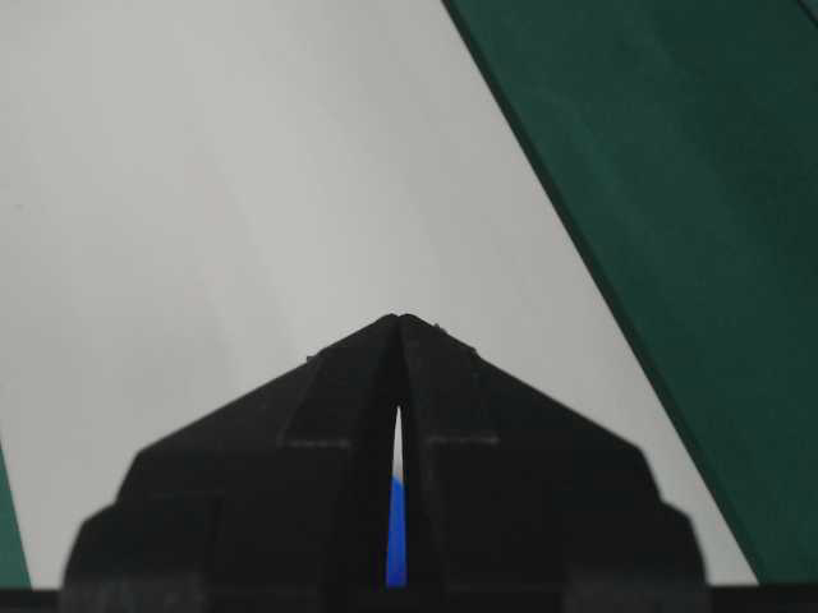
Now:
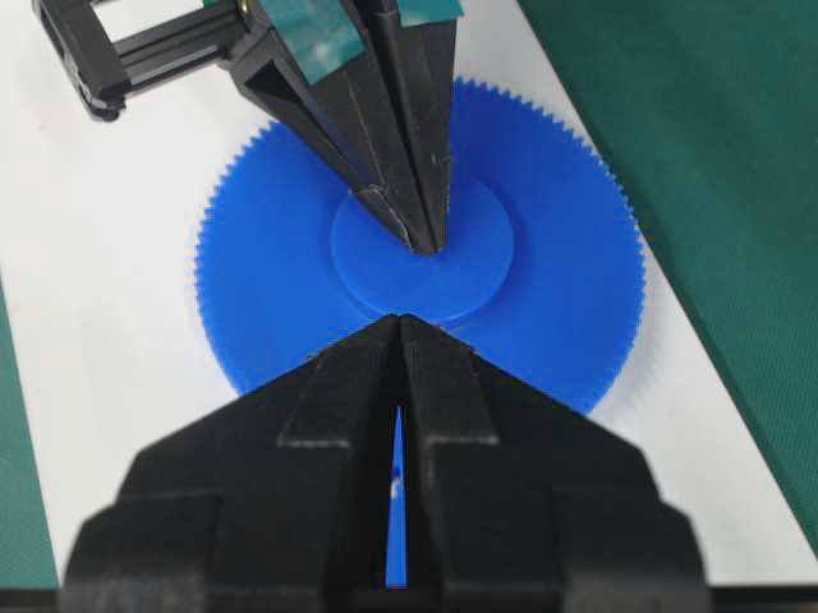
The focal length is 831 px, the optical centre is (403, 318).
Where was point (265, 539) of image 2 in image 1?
on the gripper
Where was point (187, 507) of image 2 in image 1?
on the gripper
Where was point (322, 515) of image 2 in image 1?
on the gripper
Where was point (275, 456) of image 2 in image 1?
on the gripper
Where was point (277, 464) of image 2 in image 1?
on the gripper
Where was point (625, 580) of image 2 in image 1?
on the gripper
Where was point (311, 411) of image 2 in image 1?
on the gripper
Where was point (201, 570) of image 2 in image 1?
on the gripper
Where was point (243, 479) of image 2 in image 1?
on the gripper
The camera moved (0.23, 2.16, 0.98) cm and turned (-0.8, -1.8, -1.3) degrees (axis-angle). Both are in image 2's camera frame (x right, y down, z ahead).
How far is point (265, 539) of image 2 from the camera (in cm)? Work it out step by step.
Same point in image 1: it moves with the camera, so can't triangulate
Estimated depth ≈ 7.0 cm
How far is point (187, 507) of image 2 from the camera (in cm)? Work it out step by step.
Same point in image 1: it moves with the camera, so can't triangulate
Estimated depth ≈ 7.3 cm
